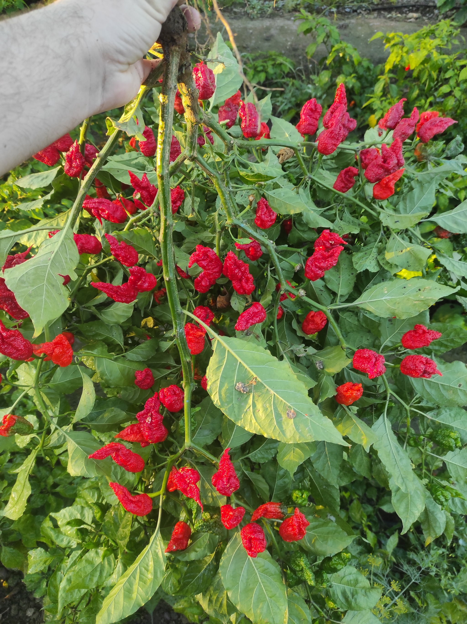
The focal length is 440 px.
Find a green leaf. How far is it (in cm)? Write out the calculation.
Pixel: (265, 394)
Edges: (212, 356), (343, 443)
Span in pixels = √((343 − 212)² + (443 − 356)²) = 157 px
Real span ≈ 13.8 cm
Distance from the camera = focal length × real span / span in pixels = 440 × 13.8 / 157 = 38.7 cm
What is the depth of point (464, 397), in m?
0.500
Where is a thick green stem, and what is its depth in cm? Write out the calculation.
Pixel: (169, 226)
Edges: (166, 48), (185, 445)
Span in pixels = √((185 − 166)² + (445 − 48)²) = 397 px
Real span ≈ 34.2 cm
Distance from the camera = focal length × real span / span in pixels = 440 × 34.2 / 397 = 37.9 cm
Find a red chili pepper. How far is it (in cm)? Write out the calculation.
Pixel: (120, 456)
Edges: (94, 451), (143, 464)
Span in pixels = √((143 − 94)² + (464 − 451)²) = 51 px
Real span ≈ 5.4 cm
Distance from the camera = focal length × real span / span in pixels = 440 × 5.4 / 51 = 46.6 cm
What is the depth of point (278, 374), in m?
0.386
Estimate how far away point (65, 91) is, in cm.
40.1
